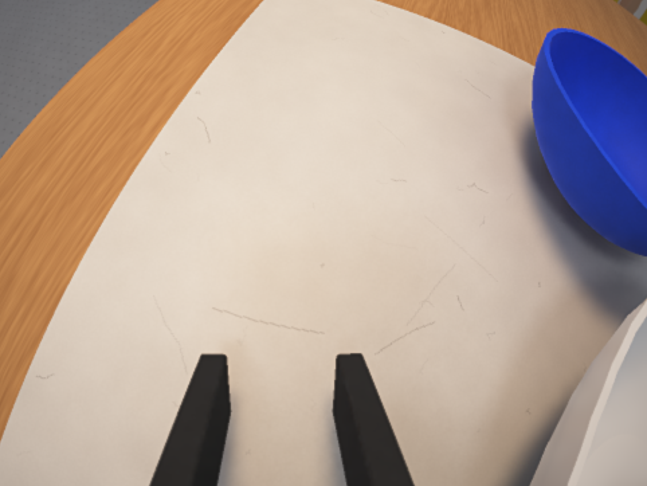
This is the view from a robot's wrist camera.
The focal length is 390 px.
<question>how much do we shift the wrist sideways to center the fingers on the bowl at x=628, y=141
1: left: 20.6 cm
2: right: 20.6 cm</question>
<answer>2</answer>
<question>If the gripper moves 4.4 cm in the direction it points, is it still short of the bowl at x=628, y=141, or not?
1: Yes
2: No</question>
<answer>1</answer>
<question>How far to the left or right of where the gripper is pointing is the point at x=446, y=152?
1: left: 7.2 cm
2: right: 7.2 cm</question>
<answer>2</answer>
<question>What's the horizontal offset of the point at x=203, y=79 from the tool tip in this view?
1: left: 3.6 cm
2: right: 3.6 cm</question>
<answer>1</answer>
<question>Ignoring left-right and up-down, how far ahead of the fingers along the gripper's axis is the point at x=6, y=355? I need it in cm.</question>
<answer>0.9 cm</answer>
